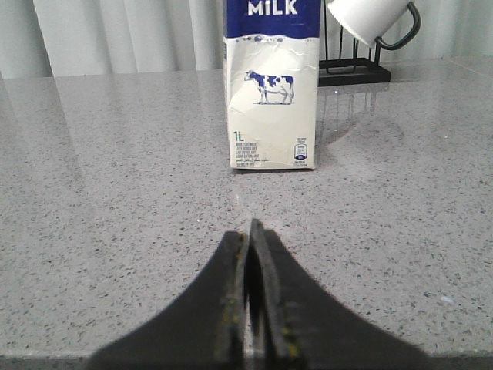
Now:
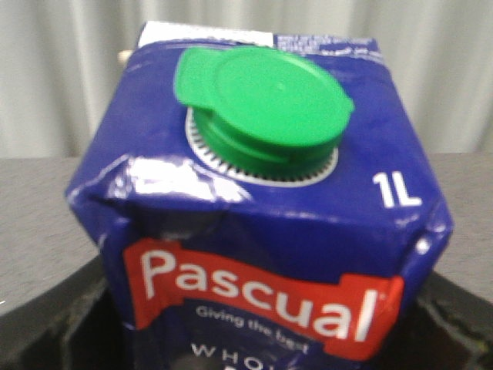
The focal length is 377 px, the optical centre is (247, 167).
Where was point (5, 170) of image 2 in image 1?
[139, 77]
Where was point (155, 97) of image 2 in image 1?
out of view
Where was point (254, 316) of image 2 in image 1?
out of view
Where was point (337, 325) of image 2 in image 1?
out of view
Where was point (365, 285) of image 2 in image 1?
out of view
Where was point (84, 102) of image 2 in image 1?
[191, 28]
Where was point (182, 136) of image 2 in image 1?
out of view
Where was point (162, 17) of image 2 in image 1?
out of view
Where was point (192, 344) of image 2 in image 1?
out of view
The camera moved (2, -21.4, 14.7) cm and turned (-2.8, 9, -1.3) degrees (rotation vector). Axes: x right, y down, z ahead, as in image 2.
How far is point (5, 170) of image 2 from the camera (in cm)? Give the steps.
Match in image 1: (139, 77)
Lens distortion: small
With the camera's turn undone = (139, 77) rotated by (2.8, -9, 1.3) degrees = (72, 48)
Parallax in y = 48 - 170 = -122 px
Pixels from centre = 48 - 167 = -119 px
Depth = (focal length × move down - pixels from centre × move ahead) / parallax = (377 × (-21.4) - (-119) × 14.7) / (-122) = (-8067.8 - (-1749.3)) / (-122) = -6318.5 / (-122) = 51.8 cm
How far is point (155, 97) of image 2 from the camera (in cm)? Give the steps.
Match in image 1: out of view, so can't triangulate
Depth ≈ 7.4 cm
